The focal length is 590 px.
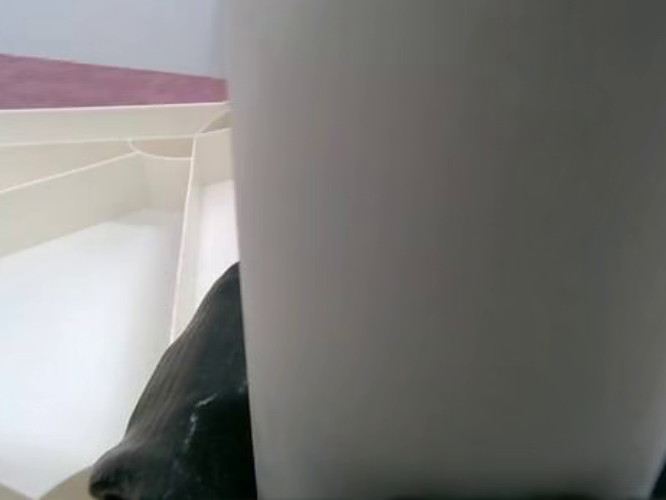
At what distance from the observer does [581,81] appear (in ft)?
0.16

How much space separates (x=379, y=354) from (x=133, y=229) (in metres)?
0.22

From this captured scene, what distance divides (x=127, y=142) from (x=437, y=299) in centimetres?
25.4

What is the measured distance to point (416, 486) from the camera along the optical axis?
0.07 metres

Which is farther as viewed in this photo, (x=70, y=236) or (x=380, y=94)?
(x=70, y=236)

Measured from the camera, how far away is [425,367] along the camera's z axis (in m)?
0.06

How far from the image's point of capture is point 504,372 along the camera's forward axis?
0.06m

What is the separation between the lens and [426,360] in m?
0.06

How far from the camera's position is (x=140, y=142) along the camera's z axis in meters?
0.29

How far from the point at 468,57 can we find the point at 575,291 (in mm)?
24

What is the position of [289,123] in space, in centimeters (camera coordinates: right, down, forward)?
(-0.4, -1.2, 5.5)

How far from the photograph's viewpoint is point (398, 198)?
0.05 meters

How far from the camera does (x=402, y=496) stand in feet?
0.22

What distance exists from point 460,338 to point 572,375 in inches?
0.48

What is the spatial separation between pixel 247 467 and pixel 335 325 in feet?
0.06

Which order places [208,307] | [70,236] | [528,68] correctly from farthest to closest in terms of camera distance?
[70,236], [208,307], [528,68]

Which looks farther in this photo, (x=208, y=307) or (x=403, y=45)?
(x=208, y=307)

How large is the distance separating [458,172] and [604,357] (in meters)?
0.03

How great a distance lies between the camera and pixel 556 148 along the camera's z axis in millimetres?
50

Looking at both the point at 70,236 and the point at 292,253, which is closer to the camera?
the point at 292,253

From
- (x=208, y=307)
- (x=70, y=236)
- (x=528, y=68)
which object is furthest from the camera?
(x=70, y=236)

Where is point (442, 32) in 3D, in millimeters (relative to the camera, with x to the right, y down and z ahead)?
(9, -18, 47)

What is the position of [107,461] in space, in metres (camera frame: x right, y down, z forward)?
(-0.023, 0.022, 0.063)
